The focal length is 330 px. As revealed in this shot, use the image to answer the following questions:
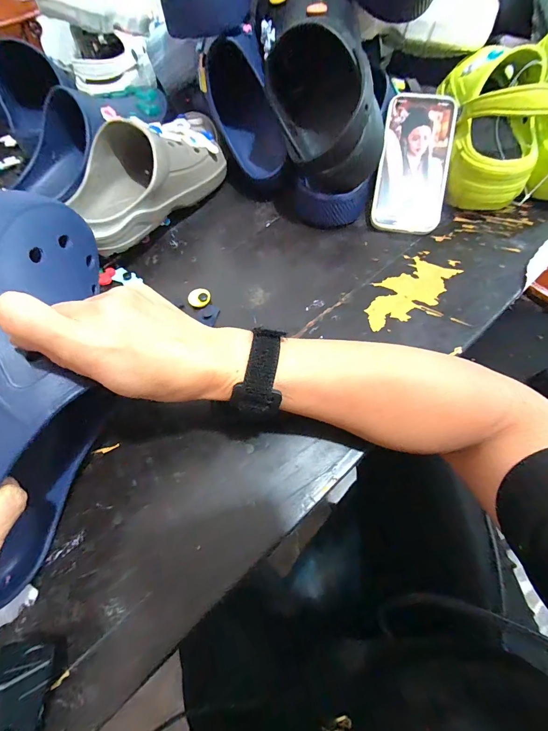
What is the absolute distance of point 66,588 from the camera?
0.254 metres

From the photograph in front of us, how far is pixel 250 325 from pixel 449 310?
0.723 feet

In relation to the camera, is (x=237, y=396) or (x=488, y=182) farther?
(x=488, y=182)

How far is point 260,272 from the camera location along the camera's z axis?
15.52 inches

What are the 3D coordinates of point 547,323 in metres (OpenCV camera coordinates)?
(0.763, -0.118, 0.908)

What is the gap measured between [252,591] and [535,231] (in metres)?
0.633

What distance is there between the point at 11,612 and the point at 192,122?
0.576 m

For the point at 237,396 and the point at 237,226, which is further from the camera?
the point at 237,226

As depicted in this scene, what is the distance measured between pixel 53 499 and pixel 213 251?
318 millimetres

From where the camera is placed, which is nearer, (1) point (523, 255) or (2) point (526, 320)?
(1) point (523, 255)

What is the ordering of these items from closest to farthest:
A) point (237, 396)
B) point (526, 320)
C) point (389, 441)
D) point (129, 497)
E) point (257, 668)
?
point (237, 396) < point (389, 441) < point (129, 497) < point (257, 668) < point (526, 320)

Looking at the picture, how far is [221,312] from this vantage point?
1.210 feet

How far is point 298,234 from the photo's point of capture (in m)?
0.423

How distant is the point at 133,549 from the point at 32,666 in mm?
82

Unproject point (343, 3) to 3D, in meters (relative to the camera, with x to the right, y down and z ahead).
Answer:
(0.076, -0.397, 0.357)

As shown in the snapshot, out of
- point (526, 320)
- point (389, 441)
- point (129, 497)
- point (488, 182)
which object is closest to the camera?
point (389, 441)

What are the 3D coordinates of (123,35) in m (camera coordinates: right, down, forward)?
(-0.248, -0.546, 0.538)

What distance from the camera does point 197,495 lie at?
0.283 meters

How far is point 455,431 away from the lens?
236 mm

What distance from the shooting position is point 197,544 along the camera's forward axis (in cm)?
26.5

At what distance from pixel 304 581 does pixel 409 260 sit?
0.556 m

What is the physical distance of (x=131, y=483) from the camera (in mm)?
288

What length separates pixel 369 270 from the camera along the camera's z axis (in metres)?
0.389
